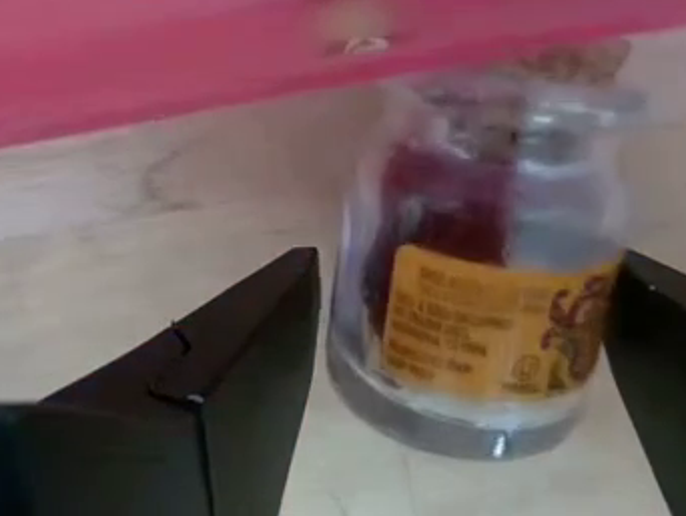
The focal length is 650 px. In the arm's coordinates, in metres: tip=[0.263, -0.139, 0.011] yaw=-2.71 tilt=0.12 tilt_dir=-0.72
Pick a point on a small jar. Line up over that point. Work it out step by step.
Small jar: pixel (480, 288)
Spot straight below the gripper: (454, 272)
Offset right in the picture ~ 0.002 m
Offset up in the picture ~ 0.009 m, ignoring height (the point only appears below the landing spot because of the viewpoint)
Picture right, in the arm's axes = (cos(yaw), sin(yaw)) = (cos(-2.71), sin(-2.71)) = (-0.908, -0.418)
Picture up, in the arm's axes = (-sin(yaw), cos(yaw)) = (0.418, -0.908)
Move = offset right * picture right + offset up * picture up = 0.002 * (-0.908, -0.418) + 0.009 * (0.418, -0.908) = (0.002, -0.009) m
Goal = tip + move = (0.263, -0.139) + (0.002, -0.009) = (0.265, -0.148) m
Length of the move = sqrt(0.002**2 + (-0.009)**2) = 0.009 m
Lined up before moving (within 0.02 m)? 0.009 < 0.02, so yes
